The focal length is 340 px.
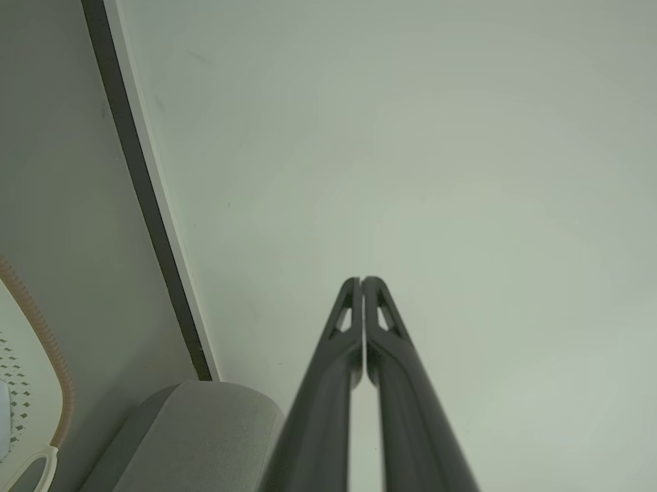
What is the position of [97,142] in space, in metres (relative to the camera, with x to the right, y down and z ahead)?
(-0.431, -0.194, 0.657)

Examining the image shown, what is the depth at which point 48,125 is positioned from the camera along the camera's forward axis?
0.556 m

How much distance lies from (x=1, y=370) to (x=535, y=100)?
90.1 cm

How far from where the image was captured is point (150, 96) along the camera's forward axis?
0.669 meters

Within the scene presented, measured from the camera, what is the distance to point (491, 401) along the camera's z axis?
0.946 m

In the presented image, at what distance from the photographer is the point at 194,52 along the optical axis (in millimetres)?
626

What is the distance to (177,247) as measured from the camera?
0.807m

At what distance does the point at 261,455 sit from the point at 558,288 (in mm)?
753

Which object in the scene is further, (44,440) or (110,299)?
(110,299)

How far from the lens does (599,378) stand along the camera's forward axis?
2.825 feet

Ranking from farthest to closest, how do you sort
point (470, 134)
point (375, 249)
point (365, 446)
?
point (365, 446), point (375, 249), point (470, 134)

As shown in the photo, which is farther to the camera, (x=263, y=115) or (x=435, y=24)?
(x=263, y=115)

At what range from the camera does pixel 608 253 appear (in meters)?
0.700

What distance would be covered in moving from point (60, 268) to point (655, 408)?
155.9 centimetres

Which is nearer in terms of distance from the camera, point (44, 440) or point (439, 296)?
point (44, 440)

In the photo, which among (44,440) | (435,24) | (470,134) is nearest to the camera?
(44,440)

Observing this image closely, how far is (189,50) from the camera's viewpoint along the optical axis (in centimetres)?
62.5

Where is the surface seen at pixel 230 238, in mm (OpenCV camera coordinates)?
(-221, -16, 792)

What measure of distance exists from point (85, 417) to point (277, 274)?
0.457 m

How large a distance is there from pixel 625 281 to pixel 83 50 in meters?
1.223

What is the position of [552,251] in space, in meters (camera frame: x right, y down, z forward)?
(0.512, 0.011, 0.716)

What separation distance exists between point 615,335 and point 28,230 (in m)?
1.263

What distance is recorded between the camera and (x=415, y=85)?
0.605 metres
